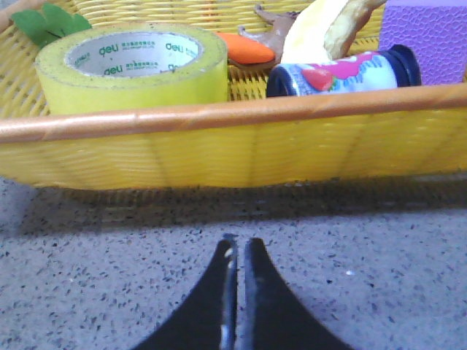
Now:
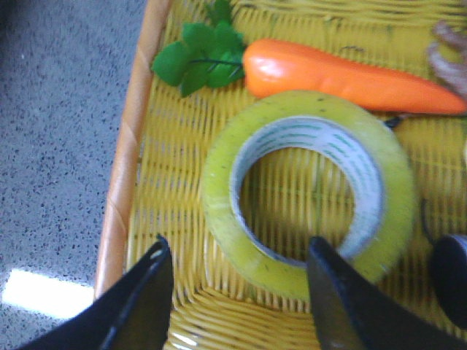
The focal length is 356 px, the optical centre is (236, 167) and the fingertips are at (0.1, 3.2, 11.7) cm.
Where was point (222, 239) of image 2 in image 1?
[51, 71]
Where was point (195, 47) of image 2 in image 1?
[53, 22]
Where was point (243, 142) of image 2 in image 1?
[72, 45]
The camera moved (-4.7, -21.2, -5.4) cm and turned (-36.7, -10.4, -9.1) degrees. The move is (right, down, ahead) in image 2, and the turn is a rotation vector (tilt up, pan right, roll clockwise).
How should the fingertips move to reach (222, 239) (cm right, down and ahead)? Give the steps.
In image 1: (51, 71)
Lens distortion: small
Corrected for the turn = (51, 71) rotated by (36.7, 10.4, 9.1) degrees = (99, -299)
Parallax in y = -299 - 239 = -538 px
Pixels from centre = -299 - 167 = -466 px
Depth = (focal length * move down - pixels from centre * move ahead) / parallax = (356 * (-21.2) - (-466) * (-5.4)) / (-538) = (-7547.2 - 2516.4) / (-538) = -10063.6 / (-538) = 18.7 cm
Right of the camera = (x - centre x) * depth / focal length = (222 - 236) * 18.7 / 356 = -0.7 cm
Down from the camera = (y - centre y) * depth / focal length = (239 - 167) * 18.7 / 356 = 3.8 cm
From the fingertips = (right, down, depth) - fingertips = (-0.7, 3.8, 18.7) - (0.1, 3.2, 11.7) = (-0.8, 0.6, 7.0) cm
Between the fingers? no
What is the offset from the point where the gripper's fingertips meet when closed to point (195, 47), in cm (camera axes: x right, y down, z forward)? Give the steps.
In image 1: (53, 22)
Lens distortion: small
Corrected for the turn = (53, 22) rotated by (36.7, 10.4, 9.1) degrees = (90, -427)
Parallax in y = -427 - 47 = -474 px
Pixels from centre = -427 - 167 = -594 px
Depth = (focal length * move down - pixels from centre * move ahead) / parallax = (356 * (-21.2) - (-594) * (-5.4)) / (-474) = (-7547.2 - 3207.6) / (-474) = -10754.8 / (-474) = 22.7 cm
Right of the camera = (x - centre x) * depth / focal length = (195 - 236) * 22.7 / 356 = -2.6 cm
Down from the camera = (y - centre y) * depth / focal length = (47 - 167) * 22.7 / 356 = -7.7 cm
From the fingertips = (right, down, depth) - fingertips = (-2.6, -7.7, 22.7) - (0.1, 3.2, 11.7) = (-2.7, -10.9, 11.0) cm
Between the fingers? no
